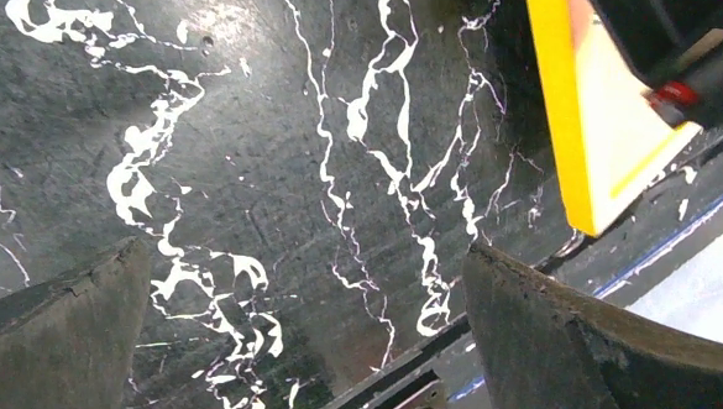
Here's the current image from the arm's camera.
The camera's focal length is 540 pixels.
Which of the point at (438, 167) and the point at (376, 73) is at the front, depth-wise? Answer: The point at (376, 73)
Which of the point at (200, 225) and the point at (312, 368) is at the front, depth-wise? Answer: The point at (200, 225)
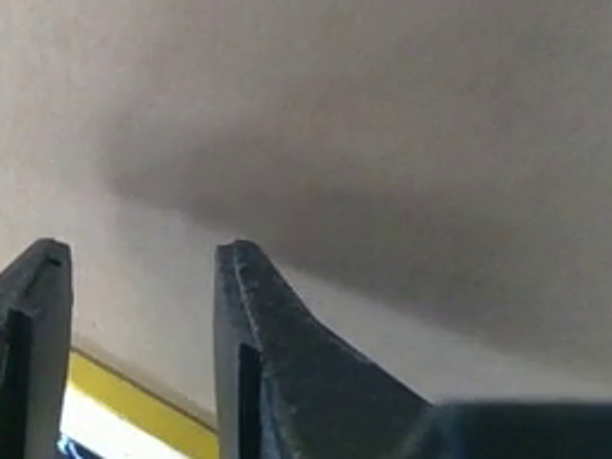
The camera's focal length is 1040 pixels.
Which of the point at (13, 227) and the point at (577, 219) is at the front, depth-wise? Answer: The point at (577, 219)
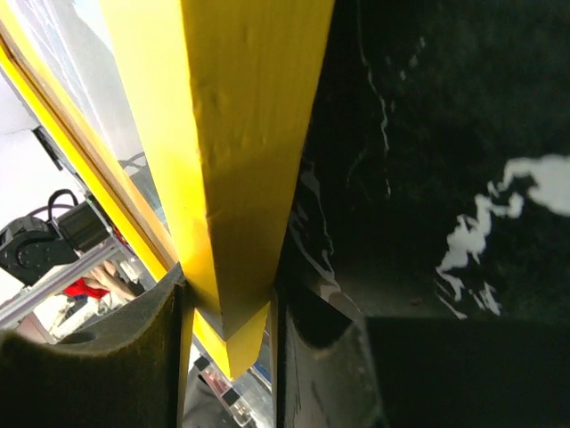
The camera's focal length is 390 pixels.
Which of the point at (8, 206) and the point at (219, 38) is at the front, depth-wise? Answer: The point at (219, 38)
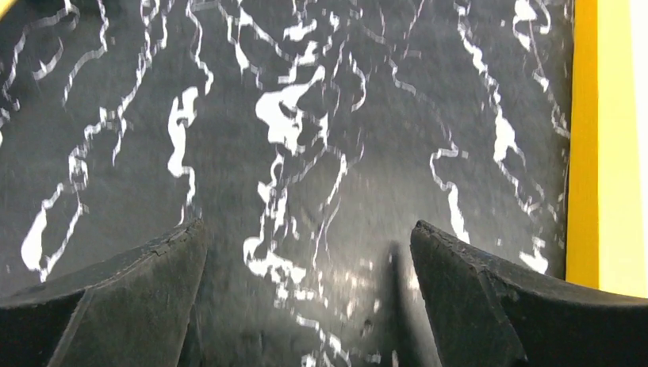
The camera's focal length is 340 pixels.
Which of the point at (400, 70) and the point at (70, 290) is at the front, depth-wise? Answer: The point at (70, 290)
